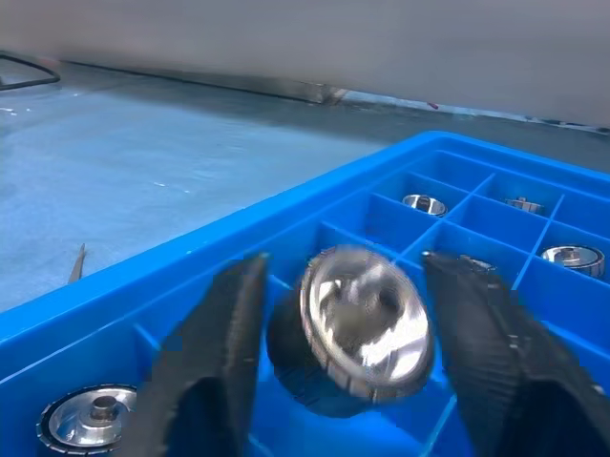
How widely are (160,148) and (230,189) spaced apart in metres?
0.122

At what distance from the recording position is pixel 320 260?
9.6 cm

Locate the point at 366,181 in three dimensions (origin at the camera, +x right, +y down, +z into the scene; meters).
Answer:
(0.039, -0.029, 0.234)

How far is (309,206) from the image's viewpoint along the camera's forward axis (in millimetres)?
191

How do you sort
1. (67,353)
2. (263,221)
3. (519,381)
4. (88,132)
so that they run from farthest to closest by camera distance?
(88,132) > (263,221) > (67,353) > (519,381)

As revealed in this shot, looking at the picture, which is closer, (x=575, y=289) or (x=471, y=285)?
(x=471, y=285)

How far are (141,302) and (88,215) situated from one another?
17.7 centimetres

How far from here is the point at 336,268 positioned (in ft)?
0.314

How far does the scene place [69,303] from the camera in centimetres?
10.9

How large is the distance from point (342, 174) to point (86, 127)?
357 mm

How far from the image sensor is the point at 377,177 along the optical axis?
9.69 inches

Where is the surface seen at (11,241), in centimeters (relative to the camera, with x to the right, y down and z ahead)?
(-18.4, 0.8, 23.0)

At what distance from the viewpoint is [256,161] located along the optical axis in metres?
0.383

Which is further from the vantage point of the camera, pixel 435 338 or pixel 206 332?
pixel 435 338

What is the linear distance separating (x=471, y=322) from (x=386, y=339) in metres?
0.020

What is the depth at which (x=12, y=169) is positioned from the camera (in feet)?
1.051

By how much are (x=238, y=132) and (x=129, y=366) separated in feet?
1.217

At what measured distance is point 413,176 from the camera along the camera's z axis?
0.904 ft

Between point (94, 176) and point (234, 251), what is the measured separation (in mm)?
234

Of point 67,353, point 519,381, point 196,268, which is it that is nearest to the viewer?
point 519,381

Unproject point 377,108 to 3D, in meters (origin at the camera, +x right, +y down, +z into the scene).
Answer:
(0.121, -0.200, 0.619)

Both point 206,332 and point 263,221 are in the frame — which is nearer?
point 206,332

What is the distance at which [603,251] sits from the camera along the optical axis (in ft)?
0.715
